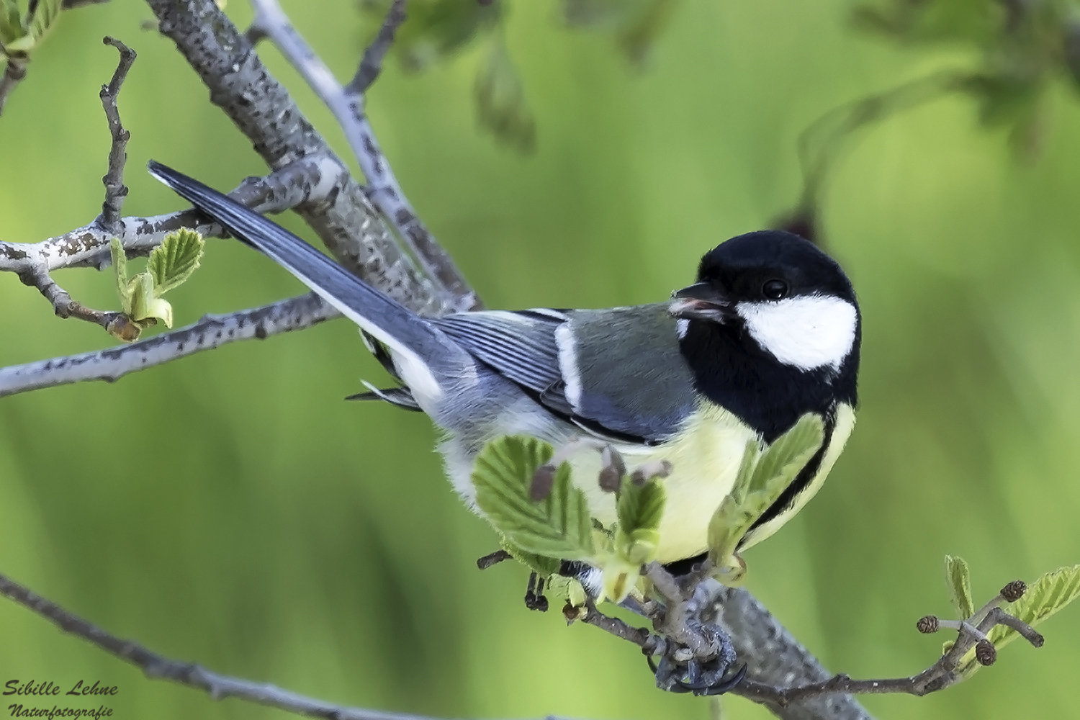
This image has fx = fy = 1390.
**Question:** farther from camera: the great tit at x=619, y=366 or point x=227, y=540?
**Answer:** Point x=227, y=540

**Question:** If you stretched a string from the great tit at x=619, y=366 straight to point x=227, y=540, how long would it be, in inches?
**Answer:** Roughly 4.7 inches

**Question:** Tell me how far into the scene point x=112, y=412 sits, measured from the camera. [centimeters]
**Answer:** Roughly 30.9 centimeters

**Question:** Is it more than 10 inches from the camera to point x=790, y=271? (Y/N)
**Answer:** N

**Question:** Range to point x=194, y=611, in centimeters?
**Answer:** Roughly 30.7 centimeters

